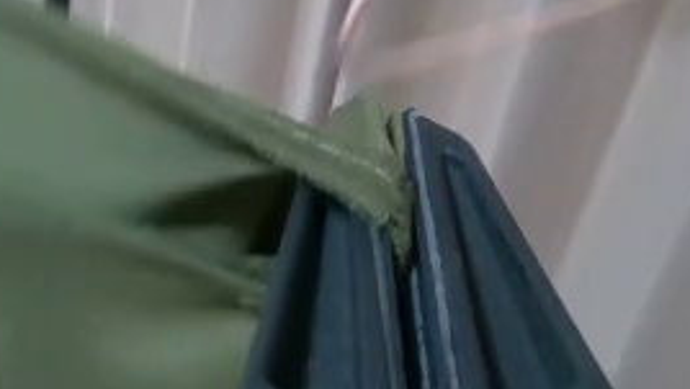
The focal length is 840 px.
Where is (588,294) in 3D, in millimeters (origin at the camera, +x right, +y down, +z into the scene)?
(236, 98, 820)

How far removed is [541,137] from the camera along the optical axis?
0.767m

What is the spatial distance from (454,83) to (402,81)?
0.051 m

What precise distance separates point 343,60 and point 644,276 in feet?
1.162

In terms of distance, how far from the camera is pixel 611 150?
2.449 ft

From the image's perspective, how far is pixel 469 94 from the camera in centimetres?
80.3

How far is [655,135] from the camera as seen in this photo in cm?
72.0

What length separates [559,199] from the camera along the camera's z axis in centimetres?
78.3

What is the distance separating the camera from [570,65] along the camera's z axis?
0.723 m

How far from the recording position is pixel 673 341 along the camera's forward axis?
783 mm

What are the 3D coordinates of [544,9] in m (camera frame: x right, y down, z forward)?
(0.171, -0.158, 0.718)

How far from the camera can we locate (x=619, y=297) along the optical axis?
801 mm

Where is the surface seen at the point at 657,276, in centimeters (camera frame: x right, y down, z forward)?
(28.5, 7.5, 77.1)

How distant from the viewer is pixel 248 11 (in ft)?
2.874
